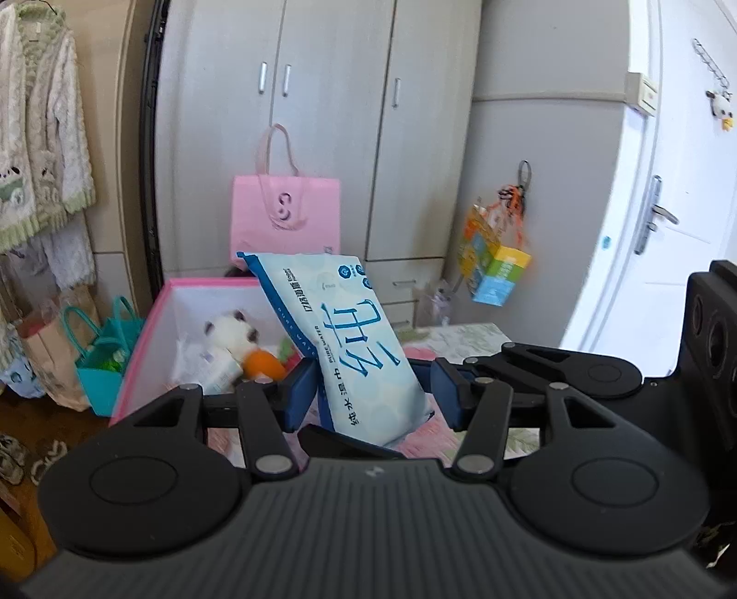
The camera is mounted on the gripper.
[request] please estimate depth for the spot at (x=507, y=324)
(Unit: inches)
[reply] 39.6
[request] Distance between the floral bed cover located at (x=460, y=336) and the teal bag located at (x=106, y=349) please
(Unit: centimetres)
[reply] 100.2
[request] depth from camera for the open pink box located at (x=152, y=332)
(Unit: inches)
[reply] 12.2
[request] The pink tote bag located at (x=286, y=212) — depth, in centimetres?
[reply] 93.1
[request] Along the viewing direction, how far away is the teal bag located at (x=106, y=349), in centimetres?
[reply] 81.0
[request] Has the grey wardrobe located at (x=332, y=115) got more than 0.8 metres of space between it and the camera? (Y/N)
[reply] Y
